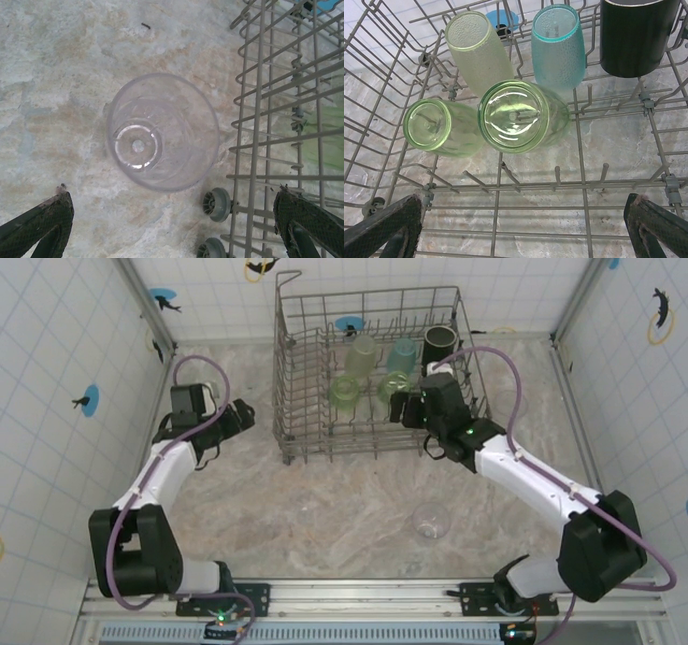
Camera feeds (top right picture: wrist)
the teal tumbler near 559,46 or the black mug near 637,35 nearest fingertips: the teal tumbler
